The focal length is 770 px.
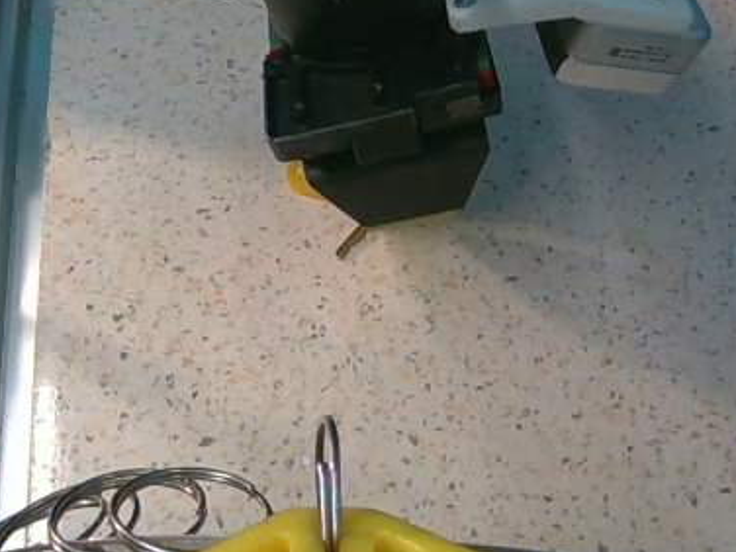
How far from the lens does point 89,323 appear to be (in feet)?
0.951

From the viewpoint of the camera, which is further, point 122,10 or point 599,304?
point 122,10

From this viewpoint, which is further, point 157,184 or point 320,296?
point 157,184

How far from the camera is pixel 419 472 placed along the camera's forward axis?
0.264 metres

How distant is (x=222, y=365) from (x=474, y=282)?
0.102m

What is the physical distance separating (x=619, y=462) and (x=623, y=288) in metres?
0.070

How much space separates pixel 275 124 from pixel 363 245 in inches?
3.98

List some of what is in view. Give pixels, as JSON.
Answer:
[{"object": "keyring", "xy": [327, 478]}]

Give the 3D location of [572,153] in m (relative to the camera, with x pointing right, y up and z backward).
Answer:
(0.088, 0.053, -0.338)

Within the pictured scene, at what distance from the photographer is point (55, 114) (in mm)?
344

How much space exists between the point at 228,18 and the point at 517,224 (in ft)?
0.590

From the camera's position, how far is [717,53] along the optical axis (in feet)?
1.217

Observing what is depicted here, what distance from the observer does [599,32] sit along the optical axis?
8.54 inches

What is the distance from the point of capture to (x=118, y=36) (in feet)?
1.216

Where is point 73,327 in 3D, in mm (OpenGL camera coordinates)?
(-113, -20, -289)

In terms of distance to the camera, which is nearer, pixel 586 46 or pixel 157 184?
pixel 586 46

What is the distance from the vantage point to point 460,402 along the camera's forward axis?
0.278 meters

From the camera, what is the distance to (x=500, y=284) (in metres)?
0.303
